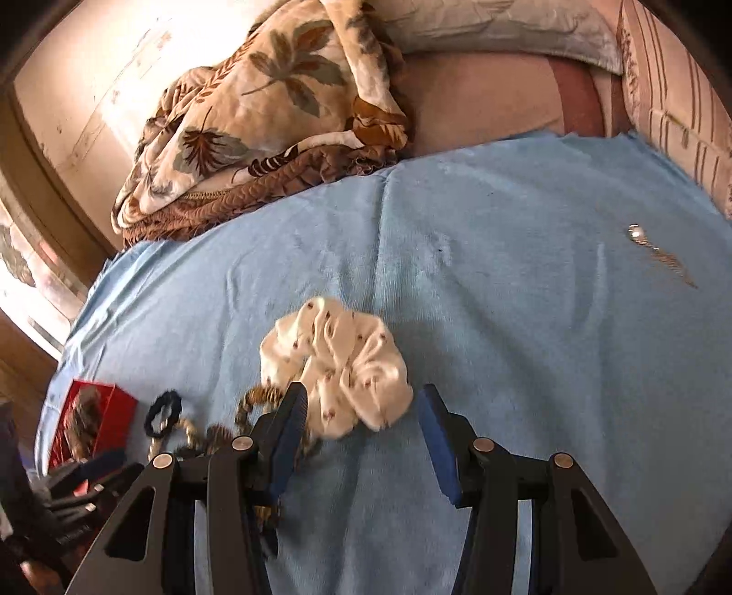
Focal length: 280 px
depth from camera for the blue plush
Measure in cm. I can't spot any blue plush.
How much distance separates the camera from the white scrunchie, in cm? The image puts the white scrunchie at a depth of 15.1 centimetres.
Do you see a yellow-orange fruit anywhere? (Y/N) N
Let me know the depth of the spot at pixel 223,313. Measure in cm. The distance between the lens and the spot at pixel 223,313 is 26.8 centimetres.
